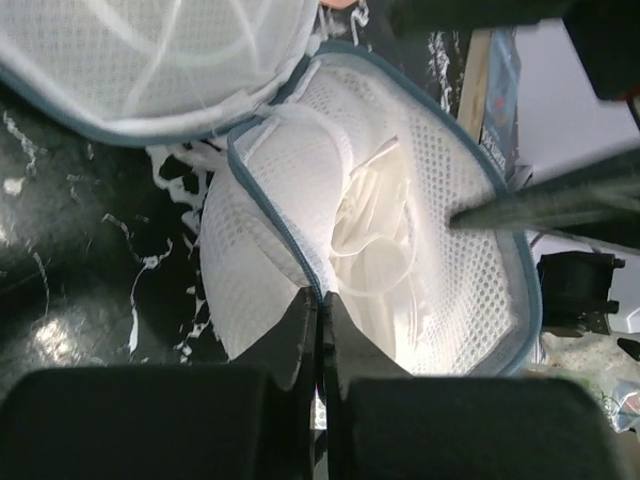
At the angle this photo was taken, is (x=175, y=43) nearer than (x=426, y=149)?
Yes

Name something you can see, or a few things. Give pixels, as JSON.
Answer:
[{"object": "bra", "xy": [374, 243]}]

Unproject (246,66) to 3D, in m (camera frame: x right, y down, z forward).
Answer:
(-0.035, -0.083, 0.200)

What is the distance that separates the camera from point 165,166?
18.3 centimetres

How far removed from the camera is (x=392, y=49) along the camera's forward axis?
1.055ft

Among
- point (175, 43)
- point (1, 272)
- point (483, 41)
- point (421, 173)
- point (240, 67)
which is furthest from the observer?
point (483, 41)

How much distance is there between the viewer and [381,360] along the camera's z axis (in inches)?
3.32

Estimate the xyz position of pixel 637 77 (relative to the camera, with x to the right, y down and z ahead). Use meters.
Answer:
(0.108, -0.055, 0.139)

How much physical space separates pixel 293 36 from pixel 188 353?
166mm

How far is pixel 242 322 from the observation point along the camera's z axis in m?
0.16

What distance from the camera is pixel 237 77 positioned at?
198mm

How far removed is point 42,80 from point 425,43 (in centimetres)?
31.5

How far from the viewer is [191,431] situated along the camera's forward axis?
3.1 cm

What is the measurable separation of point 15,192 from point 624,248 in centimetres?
20.2

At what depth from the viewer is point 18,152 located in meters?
0.14

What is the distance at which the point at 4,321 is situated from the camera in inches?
5.57

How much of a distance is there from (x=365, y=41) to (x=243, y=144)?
0.16 metres

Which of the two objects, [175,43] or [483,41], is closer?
[175,43]
